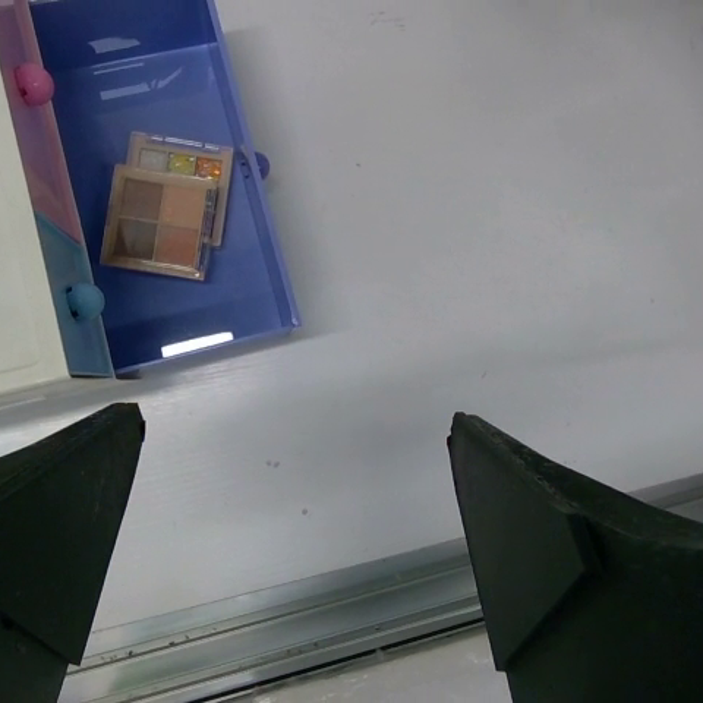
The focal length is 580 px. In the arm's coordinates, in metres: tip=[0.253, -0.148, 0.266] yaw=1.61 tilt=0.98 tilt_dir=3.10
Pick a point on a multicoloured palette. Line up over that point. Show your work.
Multicoloured palette: pixel (186, 158)
Where the gripper would land: (265, 413)
Offset right in the picture: about -0.058 m
Offset up in the picture: about 0.175 m
Picture right, in the arm's axes = (cos(yaw), sin(yaw)) = (cos(1.61), sin(1.61)) = (-0.039, 0.999)
Picture up, in the arm's axes = (-sin(yaw), cos(yaw)) = (-0.999, -0.039)
Move = offset right * picture right + offset up * picture up = -0.058 * (-0.039, 0.999) + 0.175 * (-0.999, -0.039) = (-0.173, -0.065) m
New position = tip + move = (0.253, -0.148) + (-0.173, -0.065) = (0.080, -0.213) m
Length of the move = sqrt((-0.173)^2 + (-0.065)^2) = 0.185 m
Lined up before moving (within 0.02 m)? 0.185 >= 0.02, so no
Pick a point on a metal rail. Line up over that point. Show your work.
Metal rail: pixel (330, 608)
Where the gripper would land: (265, 413)
Offset right in the picture: about 0.048 m
Offset up in the picture: about -0.135 m
Picture right, in the arm's axes = (cos(yaw), sin(yaw)) = (cos(1.61), sin(1.61)) = (-0.039, 0.999)
Picture up, in the arm's axes = (-sin(yaw), cos(yaw)) = (-0.999, -0.039)
Move = offset right * picture right + offset up * picture up = 0.048 * (-0.039, 0.999) + (-0.135) * (-0.999, -0.039) = (0.133, 0.053) m
New position = tip + move = (0.253, -0.148) + (0.133, 0.053) = (0.386, -0.095) m
Length of the move = sqrt(0.133^2 + 0.053^2) = 0.143 m
Lined up before moving (within 0.02 m)? 0.143 >= 0.02, so no
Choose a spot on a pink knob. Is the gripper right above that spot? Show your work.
Pink knob: pixel (34, 84)
Where the gripper would land: (265, 413)
Offset right in the picture: about -0.119 m
Offset up in the picture: about 0.159 m
Picture right, in the arm's axes = (cos(yaw), sin(yaw)) = (cos(1.61), sin(1.61)) = (-0.039, 0.999)
Picture up, in the arm's axes = (-sin(yaw), cos(yaw)) = (-0.999, -0.039)
Move = offset right * picture right + offset up * picture up = -0.119 * (-0.039, 0.999) + 0.159 * (-0.999, -0.039) = (-0.154, -0.125) m
New position = tip + move = (0.253, -0.148) + (-0.154, -0.125) = (0.099, -0.273) m
Length of the move = sqrt((-0.154)^2 + (-0.125)^2) = 0.198 m
Lined up (within 0.02 m)? 0.198 >= 0.02, so no
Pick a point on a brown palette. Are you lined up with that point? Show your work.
Brown palette: pixel (158, 223)
Where the gripper would land: (265, 413)
Offset right in the picture: about -0.073 m
Offset up in the picture: about 0.125 m
Picture right, in the arm's axes = (cos(yaw), sin(yaw)) = (cos(1.61), sin(1.61)) = (-0.039, 0.999)
Picture up, in the arm's axes = (-sin(yaw), cos(yaw)) = (-0.999, -0.039)
Move = offset right * picture right + offset up * picture up = -0.073 * (-0.039, 0.999) + 0.125 * (-0.999, -0.039) = (-0.122, -0.078) m
New position = tip + move = (0.253, -0.148) + (-0.122, -0.078) = (0.131, -0.226) m
Length of the move = sqrt((-0.122)^2 + (-0.078)^2) = 0.145 m
Lined up (within 0.02 m)? 0.145 >= 0.02, so no
